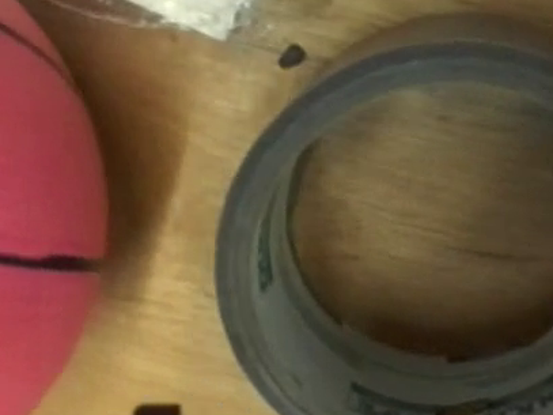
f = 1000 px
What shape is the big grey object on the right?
It is shaped like a ring with a wide round opening.
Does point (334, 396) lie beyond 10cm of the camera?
yes
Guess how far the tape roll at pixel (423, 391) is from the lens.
approximately 23cm
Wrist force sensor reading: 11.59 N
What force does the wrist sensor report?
11.59 N
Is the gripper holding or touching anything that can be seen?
Nothing that can be seen
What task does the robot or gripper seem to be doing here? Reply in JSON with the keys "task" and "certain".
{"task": "unclear, perhaps approaching objects on a wooden surface", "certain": false}
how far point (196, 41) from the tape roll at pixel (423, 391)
approximately 10cm
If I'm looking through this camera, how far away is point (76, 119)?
approximately 20cm
